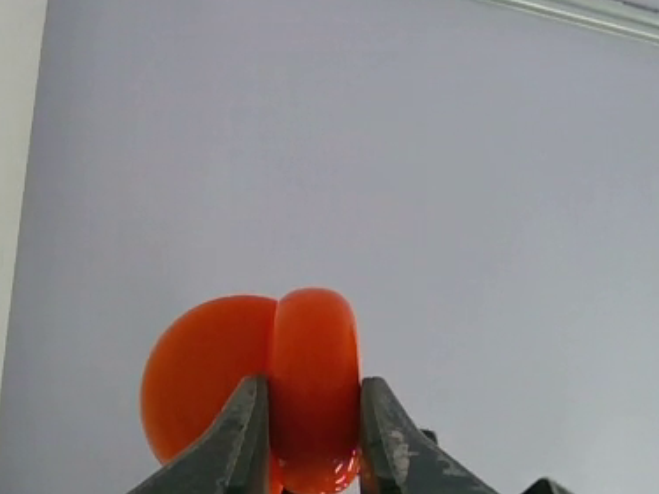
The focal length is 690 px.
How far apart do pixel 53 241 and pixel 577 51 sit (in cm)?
65.5

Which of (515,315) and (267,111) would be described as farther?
(515,315)

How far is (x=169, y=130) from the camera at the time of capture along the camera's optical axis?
0.75m

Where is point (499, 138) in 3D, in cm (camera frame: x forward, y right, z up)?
(83.6, 20.4, 13.0)

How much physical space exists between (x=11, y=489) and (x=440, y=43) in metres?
0.69

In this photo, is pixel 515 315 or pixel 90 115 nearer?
pixel 90 115

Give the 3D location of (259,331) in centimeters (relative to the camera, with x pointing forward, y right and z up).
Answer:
(16.3, -1.7, -2.0)

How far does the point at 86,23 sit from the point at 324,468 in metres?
0.71

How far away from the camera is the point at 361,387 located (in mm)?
137

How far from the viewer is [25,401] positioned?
2.319 feet

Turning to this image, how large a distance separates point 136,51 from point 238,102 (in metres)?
0.12

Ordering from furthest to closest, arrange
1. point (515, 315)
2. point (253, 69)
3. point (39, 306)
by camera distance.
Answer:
point (515, 315) > point (253, 69) > point (39, 306)

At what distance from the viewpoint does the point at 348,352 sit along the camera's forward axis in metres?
0.14

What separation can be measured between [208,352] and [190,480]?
0.07 metres

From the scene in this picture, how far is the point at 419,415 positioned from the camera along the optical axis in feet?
2.63

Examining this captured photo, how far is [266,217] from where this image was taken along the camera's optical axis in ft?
2.53

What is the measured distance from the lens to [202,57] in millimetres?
764

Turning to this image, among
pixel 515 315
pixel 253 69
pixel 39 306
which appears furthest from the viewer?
pixel 515 315

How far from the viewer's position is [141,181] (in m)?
0.74

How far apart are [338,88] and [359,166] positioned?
0.296ft

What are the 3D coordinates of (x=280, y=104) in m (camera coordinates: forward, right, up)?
(0.780, -0.055, 0.158)

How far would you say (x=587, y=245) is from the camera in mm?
857

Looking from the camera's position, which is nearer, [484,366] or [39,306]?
[39,306]
